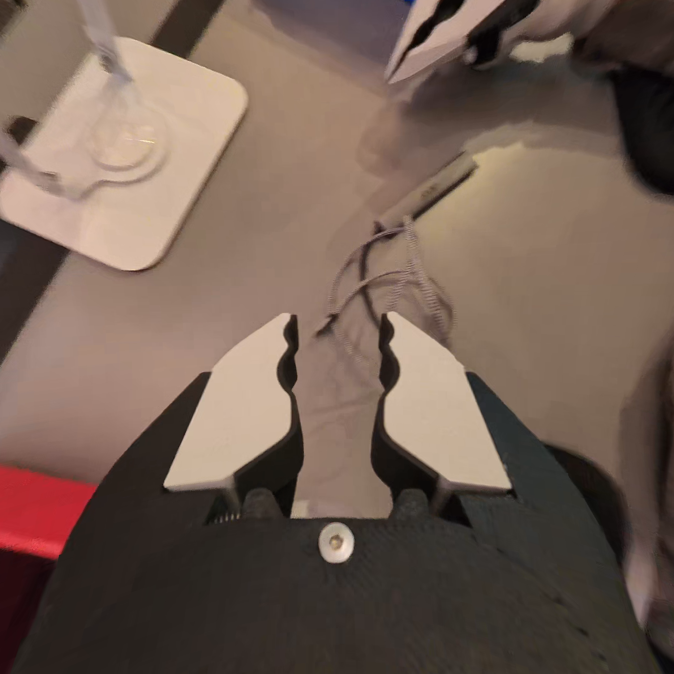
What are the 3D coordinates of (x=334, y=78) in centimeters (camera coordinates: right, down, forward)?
(-0.3, -27.4, 31.5)

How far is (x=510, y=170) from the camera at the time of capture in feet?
0.989

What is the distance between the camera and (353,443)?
0.819 ft

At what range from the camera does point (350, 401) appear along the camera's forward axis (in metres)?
0.256

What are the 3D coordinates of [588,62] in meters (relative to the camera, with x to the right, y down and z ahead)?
(0.269, -0.292, 0.315)

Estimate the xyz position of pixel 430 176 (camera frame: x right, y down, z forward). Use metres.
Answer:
(0.095, -0.162, 0.298)

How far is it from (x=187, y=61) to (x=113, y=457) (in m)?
0.393

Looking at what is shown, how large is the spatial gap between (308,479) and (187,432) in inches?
7.78

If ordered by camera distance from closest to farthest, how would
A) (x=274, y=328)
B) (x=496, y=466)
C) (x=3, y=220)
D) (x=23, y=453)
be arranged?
(x=496, y=466)
(x=274, y=328)
(x=23, y=453)
(x=3, y=220)

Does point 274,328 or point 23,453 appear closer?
point 274,328

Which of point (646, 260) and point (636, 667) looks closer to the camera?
point (636, 667)

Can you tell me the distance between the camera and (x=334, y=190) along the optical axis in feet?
0.957

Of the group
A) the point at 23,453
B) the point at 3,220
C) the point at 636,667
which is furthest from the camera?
the point at 3,220

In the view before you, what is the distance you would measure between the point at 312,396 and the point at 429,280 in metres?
0.154

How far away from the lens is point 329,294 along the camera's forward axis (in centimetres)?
27.3

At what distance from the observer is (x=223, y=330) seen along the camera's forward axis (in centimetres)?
26.4

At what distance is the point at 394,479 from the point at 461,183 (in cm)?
31.6

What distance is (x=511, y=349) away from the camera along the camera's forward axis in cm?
26.8

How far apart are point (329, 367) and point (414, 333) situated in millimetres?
158

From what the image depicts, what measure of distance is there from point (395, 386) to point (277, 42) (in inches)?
16.31

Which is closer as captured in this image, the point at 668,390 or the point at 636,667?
the point at 636,667

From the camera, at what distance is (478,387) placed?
0.085 meters

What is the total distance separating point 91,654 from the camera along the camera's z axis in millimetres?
38
